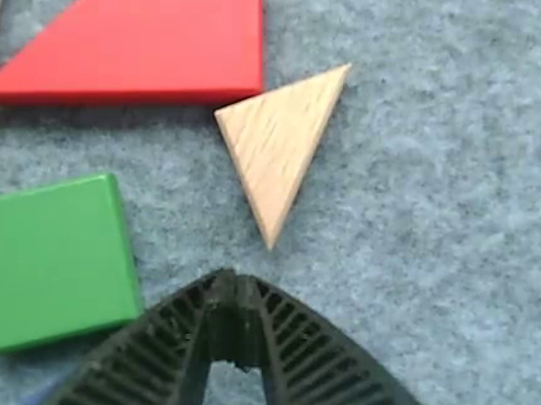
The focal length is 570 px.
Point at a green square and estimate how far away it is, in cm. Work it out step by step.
Position in the image: (48, 258)
Edge pixels: (32, 189), (65, 338)
Apparent span = sqrt((65 - 32)**2 + (338 - 189)**2) = 153 px
Actual span ~ 3.4 cm
Depth = focal length * actual span / apparent span = 570 * 3.4 / 153 = 12.7 cm
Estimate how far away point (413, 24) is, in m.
0.147
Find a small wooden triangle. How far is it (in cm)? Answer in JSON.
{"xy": [280, 144], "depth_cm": 13.1}
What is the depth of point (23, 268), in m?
0.127
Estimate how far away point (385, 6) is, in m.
0.148
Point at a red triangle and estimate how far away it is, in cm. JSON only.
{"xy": [173, 24], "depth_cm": 13.7}
